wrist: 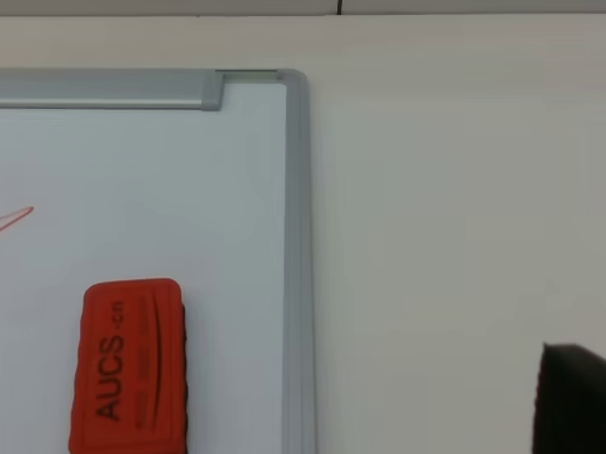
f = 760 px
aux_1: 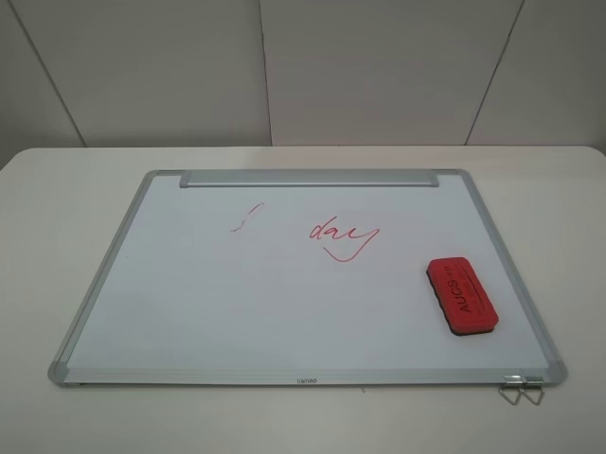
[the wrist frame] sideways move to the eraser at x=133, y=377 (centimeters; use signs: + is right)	-4.2
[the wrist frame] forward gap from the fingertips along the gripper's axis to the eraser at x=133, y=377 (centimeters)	20.8
